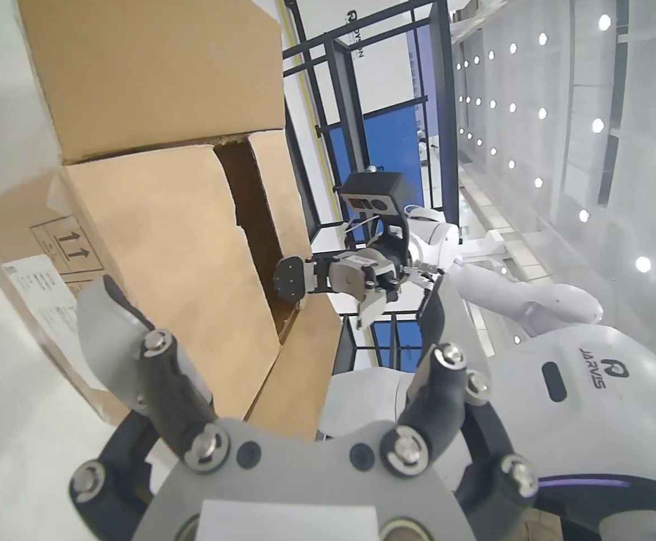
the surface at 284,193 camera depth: 14.0 inches
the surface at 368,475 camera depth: 2.1 inches
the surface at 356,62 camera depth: 101.6 inches
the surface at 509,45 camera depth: 199.0 inches
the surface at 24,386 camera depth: 7.2 inches
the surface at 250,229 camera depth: 14.1 inches
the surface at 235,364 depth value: 8.8 inches
